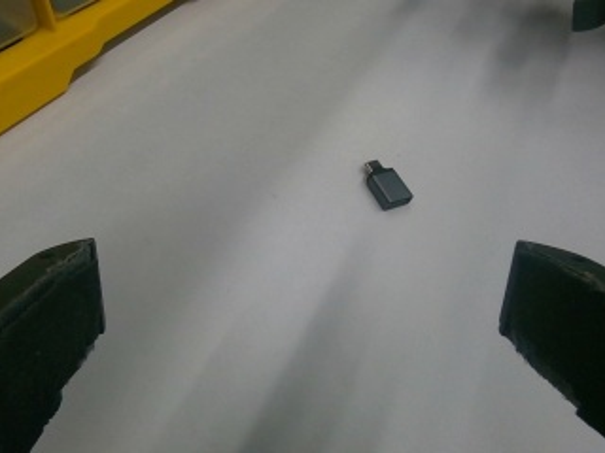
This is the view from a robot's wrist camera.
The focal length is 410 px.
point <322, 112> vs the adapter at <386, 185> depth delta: 3.3 centimetres
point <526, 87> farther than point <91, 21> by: 8.6 centimetres
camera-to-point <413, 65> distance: 27.3 centimetres
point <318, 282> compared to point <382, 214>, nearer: Point <318, 282>
